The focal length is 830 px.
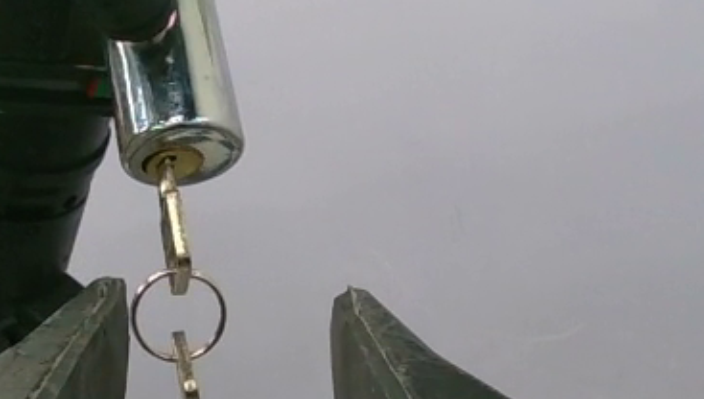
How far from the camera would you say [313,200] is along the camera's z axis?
27.00 inches

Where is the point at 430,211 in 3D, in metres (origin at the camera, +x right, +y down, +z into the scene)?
(0.063, 0.011, 0.711)

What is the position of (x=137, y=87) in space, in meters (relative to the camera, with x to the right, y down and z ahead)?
(-0.042, -0.022, 0.156)

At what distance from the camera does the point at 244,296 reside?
68.2cm

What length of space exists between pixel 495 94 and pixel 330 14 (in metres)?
0.154

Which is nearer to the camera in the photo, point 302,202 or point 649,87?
point 302,202

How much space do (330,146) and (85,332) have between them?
57.4cm

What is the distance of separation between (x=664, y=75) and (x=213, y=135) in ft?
2.169

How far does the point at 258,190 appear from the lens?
674 mm

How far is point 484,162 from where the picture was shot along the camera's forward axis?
71.6 centimetres

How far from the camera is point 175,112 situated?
0.505 ft

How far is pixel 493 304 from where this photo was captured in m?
0.735

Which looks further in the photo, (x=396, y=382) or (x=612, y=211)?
(x=612, y=211)

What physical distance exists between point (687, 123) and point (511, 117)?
16.0cm

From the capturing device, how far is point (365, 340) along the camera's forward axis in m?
0.115

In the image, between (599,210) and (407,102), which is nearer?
(407,102)

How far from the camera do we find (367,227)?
700 mm
